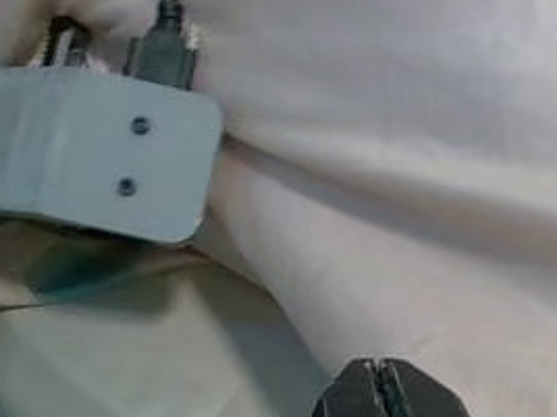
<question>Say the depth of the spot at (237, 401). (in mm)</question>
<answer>Approx. 279 millimeters.</answer>
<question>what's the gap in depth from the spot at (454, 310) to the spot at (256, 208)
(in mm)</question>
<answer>Approx. 49 millimeters.</answer>
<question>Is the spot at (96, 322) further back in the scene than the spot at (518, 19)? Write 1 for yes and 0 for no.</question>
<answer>1</answer>
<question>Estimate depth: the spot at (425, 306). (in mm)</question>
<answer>Approx. 198 millimeters.</answer>
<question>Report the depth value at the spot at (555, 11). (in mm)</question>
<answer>Approx. 199 millimeters.</answer>
